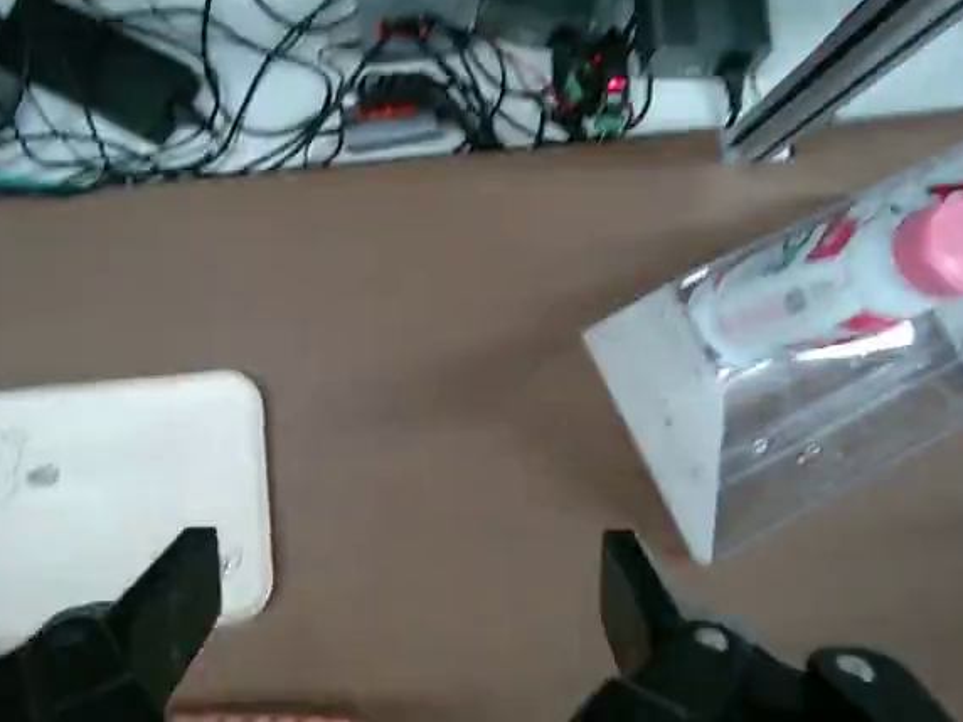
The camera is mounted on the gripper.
**My fingers vs the bottle at [847, 276]: how far apart, left to right (millimetres)? Roughly is fine. Just the number. Use signs: + is right.**
187

**Need to know: does aligning with the cap at [941, 238] require a leftward move of the jaws? Yes or no?**
no

**If the end effector travels 300 millimetres straight along where it's pointed, does it stop short of the bottle at [847, 276]? Yes or no?**
no

**How far must you still advance to be level with the cap at [941, 238] (millimetres)? Roughly is fine. Just the number.**
114

